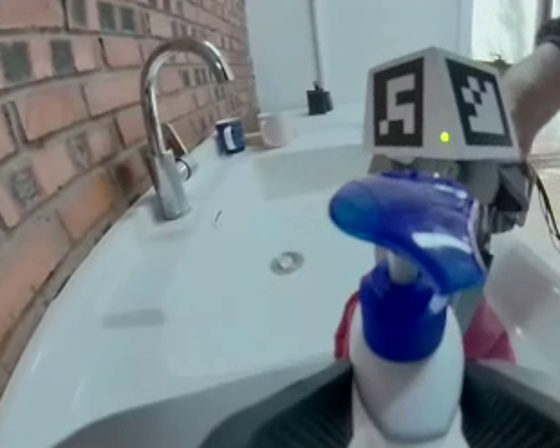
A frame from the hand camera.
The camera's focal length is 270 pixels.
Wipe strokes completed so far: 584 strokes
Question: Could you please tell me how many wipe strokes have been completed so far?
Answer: 584 strokes

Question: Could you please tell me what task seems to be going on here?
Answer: Cleaning a sink

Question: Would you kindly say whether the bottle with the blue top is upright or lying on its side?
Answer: Upright

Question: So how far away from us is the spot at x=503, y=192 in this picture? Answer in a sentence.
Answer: It's roughly 0.13 m from the lens.

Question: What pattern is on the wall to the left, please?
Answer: Reddish brickwork with mortar lines

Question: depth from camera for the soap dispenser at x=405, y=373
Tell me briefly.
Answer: About 0.08 m from the camera.

